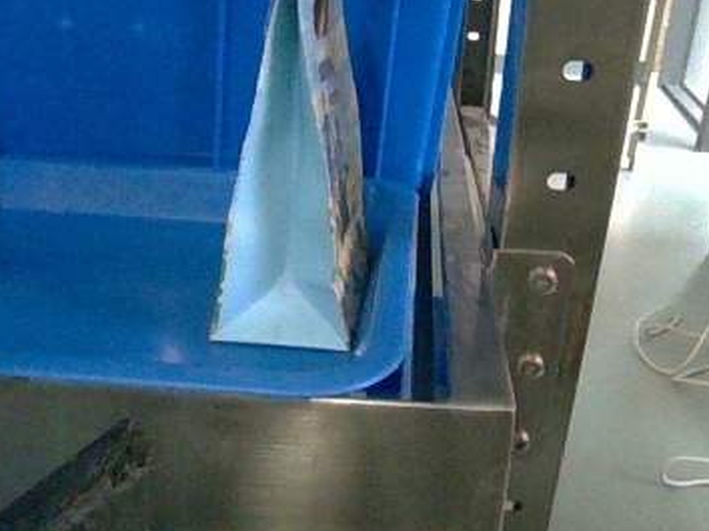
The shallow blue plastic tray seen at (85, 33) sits 441 millimeters from the gripper's fingertips.
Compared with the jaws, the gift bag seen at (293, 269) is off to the left.
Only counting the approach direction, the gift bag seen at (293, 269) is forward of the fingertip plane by 204 millimeters.
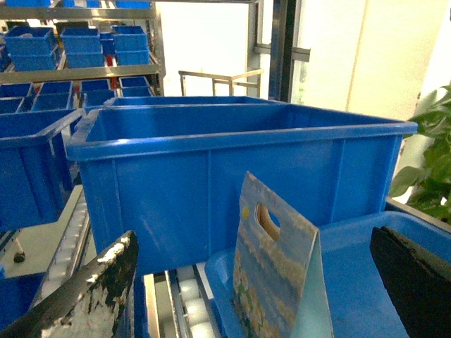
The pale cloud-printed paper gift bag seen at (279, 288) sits 133 millimeters from the gripper's fingertips.
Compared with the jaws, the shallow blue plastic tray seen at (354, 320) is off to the right.
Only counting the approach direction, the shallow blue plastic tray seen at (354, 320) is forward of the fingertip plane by 100 millimeters.
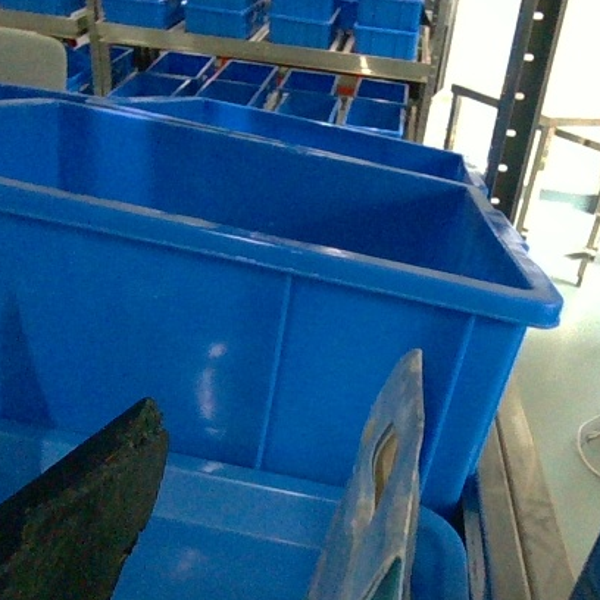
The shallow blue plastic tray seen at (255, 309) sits 231 millimeters from the gripper's fingertips.
